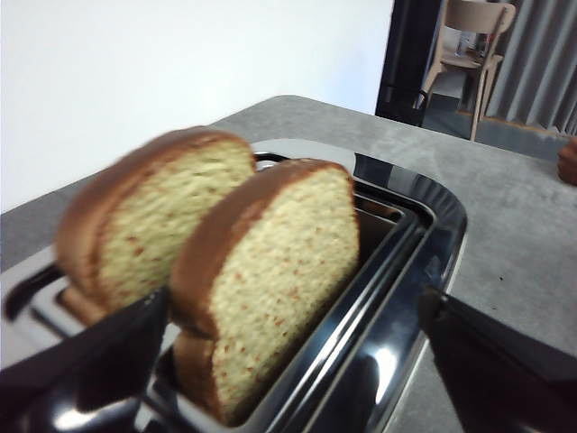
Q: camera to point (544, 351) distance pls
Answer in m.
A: 0.089 meters
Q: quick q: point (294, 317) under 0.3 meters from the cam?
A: Yes
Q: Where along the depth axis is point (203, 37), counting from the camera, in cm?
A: 68.0 centimeters
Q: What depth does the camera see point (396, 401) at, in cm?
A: 13.8 centimeters
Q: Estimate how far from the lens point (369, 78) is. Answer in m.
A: 1.387 meters
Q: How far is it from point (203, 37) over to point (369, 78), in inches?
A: 32.7 inches
